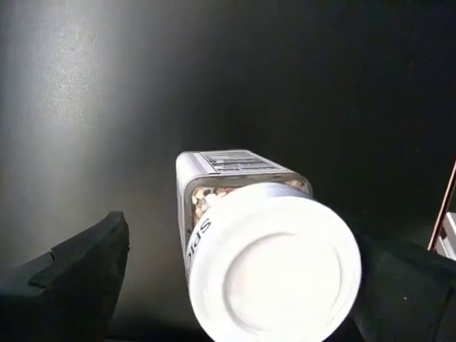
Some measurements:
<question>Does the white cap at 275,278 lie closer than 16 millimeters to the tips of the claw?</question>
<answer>no</answer>
